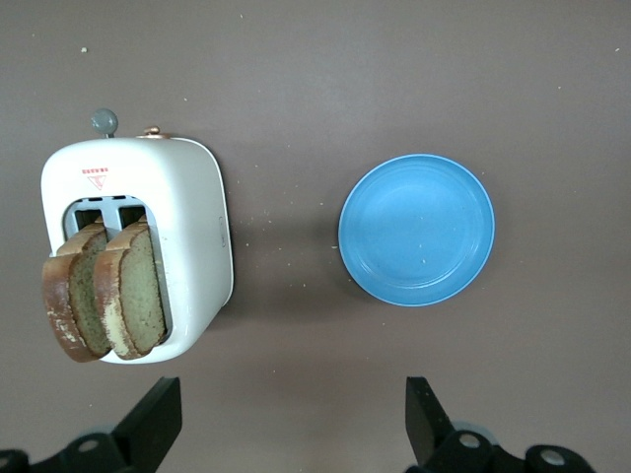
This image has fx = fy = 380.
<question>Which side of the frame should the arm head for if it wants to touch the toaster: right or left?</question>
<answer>Left</answer>
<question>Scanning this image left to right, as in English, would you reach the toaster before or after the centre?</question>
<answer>Before</answer>
